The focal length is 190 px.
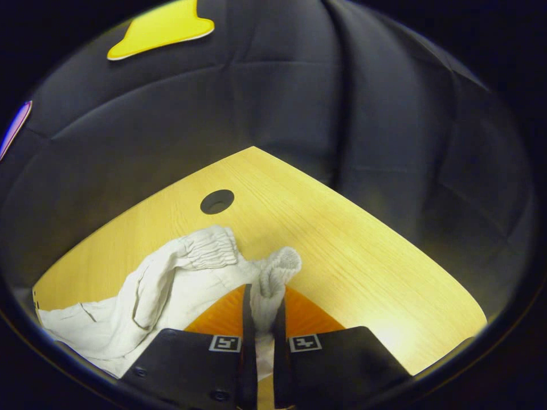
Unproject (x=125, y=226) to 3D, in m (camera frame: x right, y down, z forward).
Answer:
(-0.285, 0.046, 0.265)

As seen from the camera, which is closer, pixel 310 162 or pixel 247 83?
pixel 247 83

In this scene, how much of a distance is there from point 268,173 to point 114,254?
1.076ft

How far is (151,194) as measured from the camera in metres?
0.326

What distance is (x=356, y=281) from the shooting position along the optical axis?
153 millimetres

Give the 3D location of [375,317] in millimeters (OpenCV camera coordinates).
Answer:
(100, 119, 122)

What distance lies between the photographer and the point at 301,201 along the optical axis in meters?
0.258

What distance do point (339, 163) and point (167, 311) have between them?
1.649 feet

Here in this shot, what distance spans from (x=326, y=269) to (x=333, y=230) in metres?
0.058

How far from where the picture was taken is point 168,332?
55 millimetres

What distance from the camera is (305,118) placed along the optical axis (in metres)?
0.387

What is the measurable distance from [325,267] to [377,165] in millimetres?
350

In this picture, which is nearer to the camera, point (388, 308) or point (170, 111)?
point (388, 308)

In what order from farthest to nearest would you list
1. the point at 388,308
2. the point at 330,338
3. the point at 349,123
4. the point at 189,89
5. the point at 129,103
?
the point at 349,123 → the point at 189,89 → the point at 129,103 → the point at 388,308 → the point at 330,338

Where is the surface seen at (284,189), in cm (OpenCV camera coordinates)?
(1.8, -2.7, 28.4)

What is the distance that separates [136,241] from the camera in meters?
0.235

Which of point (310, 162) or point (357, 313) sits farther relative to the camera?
point (310, 162)

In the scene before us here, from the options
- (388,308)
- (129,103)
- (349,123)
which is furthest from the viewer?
(349,123)

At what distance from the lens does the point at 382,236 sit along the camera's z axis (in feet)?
0.615

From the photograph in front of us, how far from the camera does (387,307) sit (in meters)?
0.125

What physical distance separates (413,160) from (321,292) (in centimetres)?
39.5

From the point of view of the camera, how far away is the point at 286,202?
0.261 meters

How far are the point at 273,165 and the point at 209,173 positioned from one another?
0.132m
